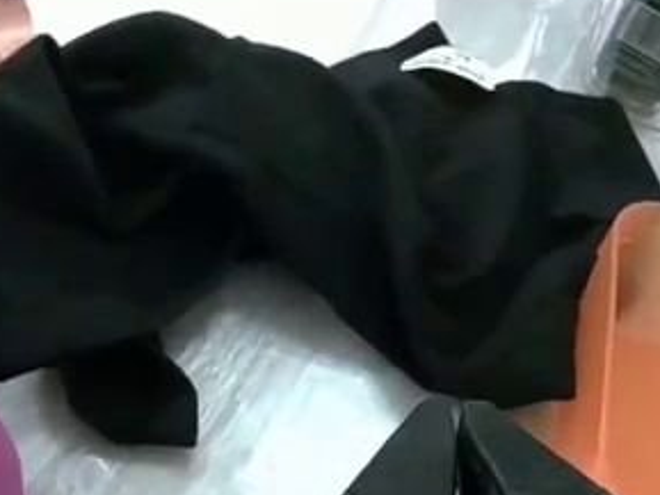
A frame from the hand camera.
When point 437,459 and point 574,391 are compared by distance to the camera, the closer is point 437,459.
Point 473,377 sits 25.5 centimeters from the camera.
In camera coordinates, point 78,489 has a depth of 24.5 centimeters.
